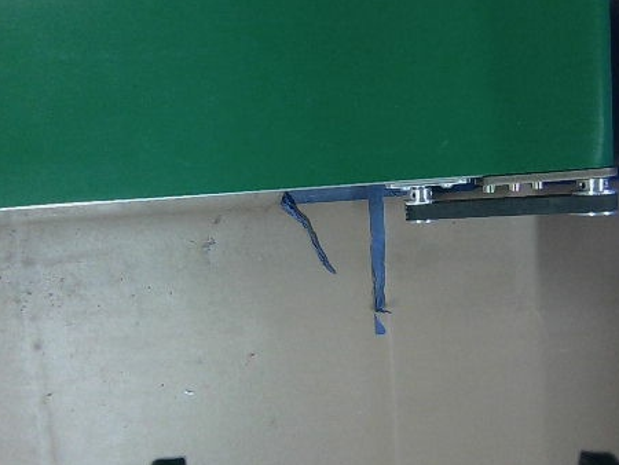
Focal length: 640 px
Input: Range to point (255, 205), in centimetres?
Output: Around 44.8 cm.
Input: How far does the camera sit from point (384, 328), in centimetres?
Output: 45.5 cm from the camera.
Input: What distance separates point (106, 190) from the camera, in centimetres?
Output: I'd say 37.7 cm.
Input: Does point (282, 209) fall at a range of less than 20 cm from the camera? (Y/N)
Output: N
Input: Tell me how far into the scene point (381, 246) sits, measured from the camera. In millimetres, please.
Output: 449 mm or so.
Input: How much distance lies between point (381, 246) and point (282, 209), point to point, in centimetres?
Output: Estimated: 7.4 cm.
